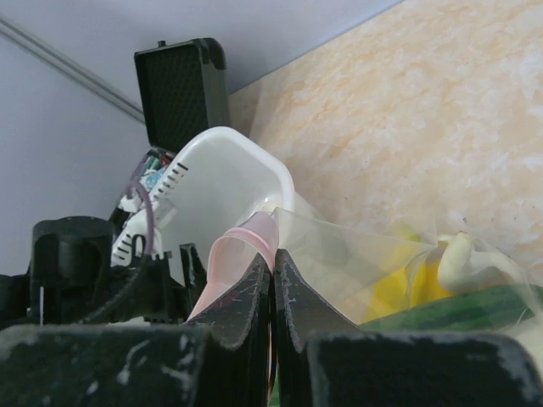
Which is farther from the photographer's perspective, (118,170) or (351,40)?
(118,170)

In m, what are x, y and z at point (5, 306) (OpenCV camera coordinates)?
(-0.233, 0.091, 0.326)

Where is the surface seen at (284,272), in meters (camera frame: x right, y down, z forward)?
(0.004, 0.022, 0.115)

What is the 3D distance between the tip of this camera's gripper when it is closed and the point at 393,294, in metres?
0.234

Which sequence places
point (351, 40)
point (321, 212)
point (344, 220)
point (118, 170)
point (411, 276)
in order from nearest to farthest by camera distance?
point (411, 276) → point (344, 220) → point (321, 212) → point (351, 40) → point (118, 170)

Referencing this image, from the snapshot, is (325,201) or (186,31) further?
(186,31)

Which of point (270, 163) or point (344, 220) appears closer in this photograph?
point (270, 163)

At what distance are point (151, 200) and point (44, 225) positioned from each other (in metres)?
0.191

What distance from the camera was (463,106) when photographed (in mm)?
426

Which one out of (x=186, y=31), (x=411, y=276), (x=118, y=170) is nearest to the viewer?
(x=411, y=276)

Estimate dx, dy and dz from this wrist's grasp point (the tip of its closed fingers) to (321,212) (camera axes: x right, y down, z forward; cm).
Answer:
(6.8, -0.9, 35.7)

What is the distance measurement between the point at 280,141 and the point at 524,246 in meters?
0.411

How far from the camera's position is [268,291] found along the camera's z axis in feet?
0.354

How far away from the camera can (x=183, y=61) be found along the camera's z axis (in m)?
0.652

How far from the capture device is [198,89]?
64.7 centimetres

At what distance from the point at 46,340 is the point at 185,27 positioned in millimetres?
817

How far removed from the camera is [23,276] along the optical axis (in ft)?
1.201

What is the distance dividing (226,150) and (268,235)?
1.202 ft

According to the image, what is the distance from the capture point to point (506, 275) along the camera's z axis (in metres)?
0.285

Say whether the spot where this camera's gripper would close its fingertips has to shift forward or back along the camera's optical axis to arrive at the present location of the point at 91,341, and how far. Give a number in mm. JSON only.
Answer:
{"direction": "back", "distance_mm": 116}

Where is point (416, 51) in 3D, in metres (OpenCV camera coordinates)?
(0.207, -0.218, 0.517)

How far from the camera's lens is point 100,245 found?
0.364 m

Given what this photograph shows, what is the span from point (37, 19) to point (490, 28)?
853mm

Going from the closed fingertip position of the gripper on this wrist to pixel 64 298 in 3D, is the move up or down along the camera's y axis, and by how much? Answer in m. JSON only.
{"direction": "down", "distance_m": 0.069}

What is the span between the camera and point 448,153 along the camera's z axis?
41.3 cm

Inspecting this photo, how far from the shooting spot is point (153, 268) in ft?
1.370

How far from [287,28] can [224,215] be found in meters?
0.390
